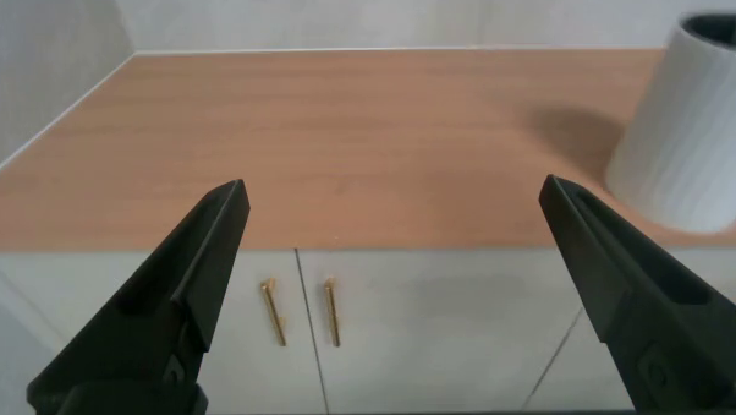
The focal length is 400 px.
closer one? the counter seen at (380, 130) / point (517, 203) point (517, 203)
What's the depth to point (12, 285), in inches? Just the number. 20.6
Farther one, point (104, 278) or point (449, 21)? point (449, 21)
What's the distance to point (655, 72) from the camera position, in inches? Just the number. 16.0
